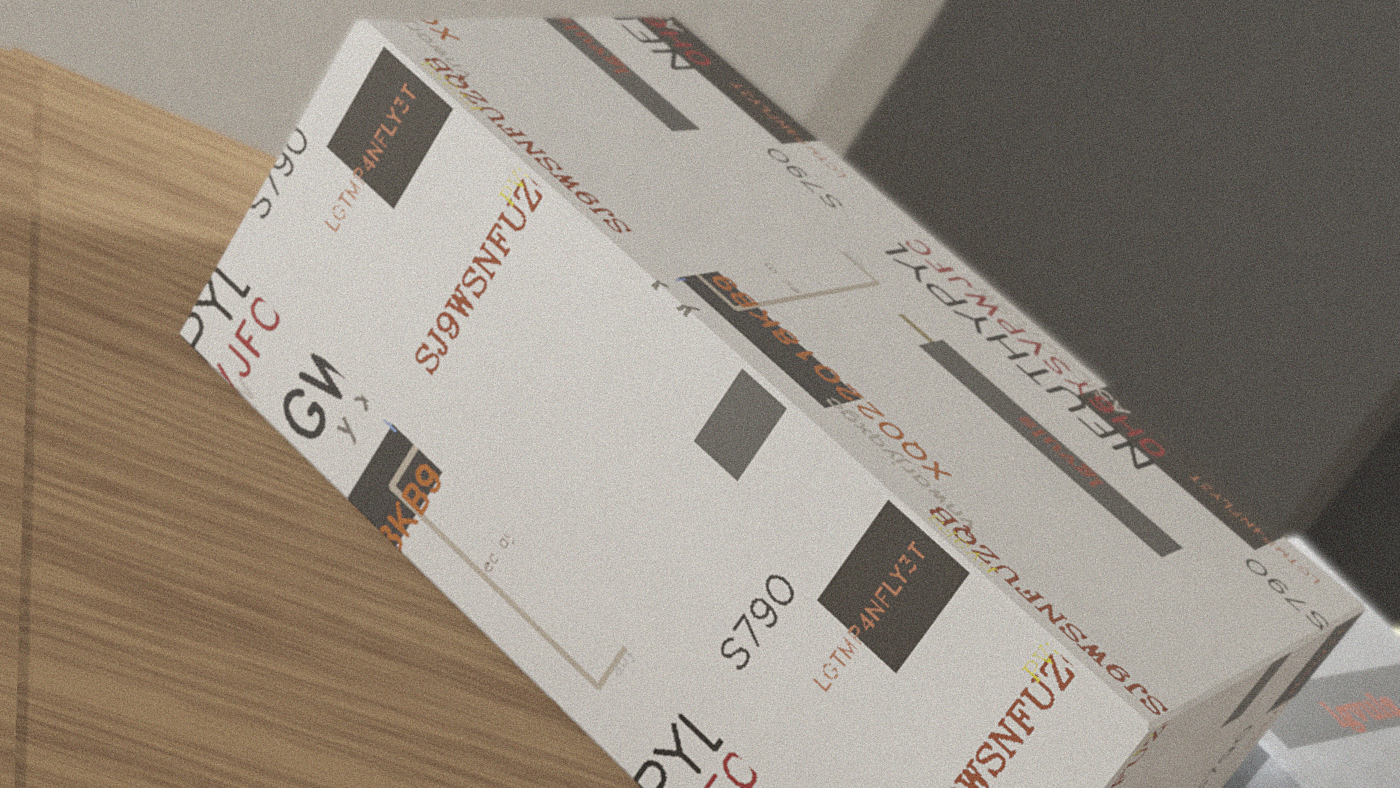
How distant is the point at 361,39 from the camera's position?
1.482ft

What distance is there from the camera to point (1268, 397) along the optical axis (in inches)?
89.64

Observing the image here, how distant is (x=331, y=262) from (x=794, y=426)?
83 mm

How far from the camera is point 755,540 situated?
42.7cm

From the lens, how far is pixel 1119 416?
1.600 ft

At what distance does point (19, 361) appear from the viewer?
1.458 feet

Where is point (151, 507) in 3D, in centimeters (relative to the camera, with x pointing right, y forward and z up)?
(-7.9, 43.3, -1.6)

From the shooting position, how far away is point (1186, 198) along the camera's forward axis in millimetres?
2287

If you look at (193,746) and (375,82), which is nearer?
(193,746)

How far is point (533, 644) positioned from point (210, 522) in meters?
0.051

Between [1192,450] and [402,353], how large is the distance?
190.7 cm

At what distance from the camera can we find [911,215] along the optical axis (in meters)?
2.401

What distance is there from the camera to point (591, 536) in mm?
441

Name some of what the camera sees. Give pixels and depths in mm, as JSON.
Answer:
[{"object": "box", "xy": [737, 433], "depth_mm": 426}]

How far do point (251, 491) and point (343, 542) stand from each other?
1.6 cm

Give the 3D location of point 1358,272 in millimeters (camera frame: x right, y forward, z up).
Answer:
(491, 2230, 91)

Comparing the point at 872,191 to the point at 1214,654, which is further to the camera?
the point at 872,191
